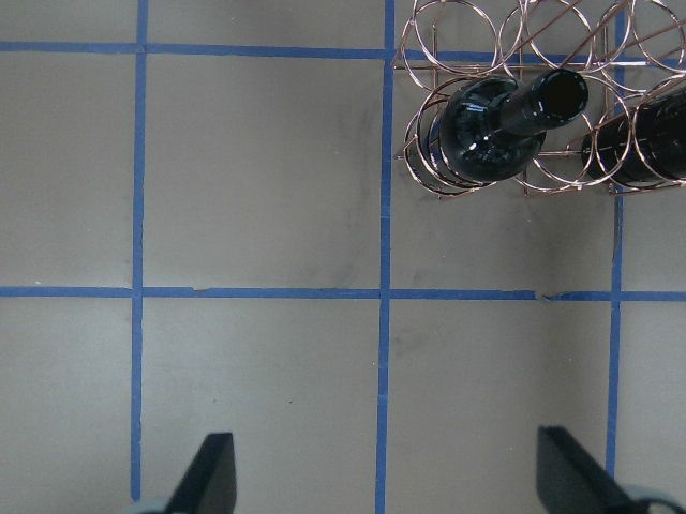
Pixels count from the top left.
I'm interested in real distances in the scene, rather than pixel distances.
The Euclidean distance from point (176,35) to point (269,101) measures 11 centimetres.
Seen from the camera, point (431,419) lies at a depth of 50 centimetres.
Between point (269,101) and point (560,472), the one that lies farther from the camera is point (269,101).
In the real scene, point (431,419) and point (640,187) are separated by 30 centimetres, point to point.
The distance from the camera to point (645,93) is 41 centimetres.
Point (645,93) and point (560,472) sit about 39 centimetres from each other.
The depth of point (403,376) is 50 centimetres.
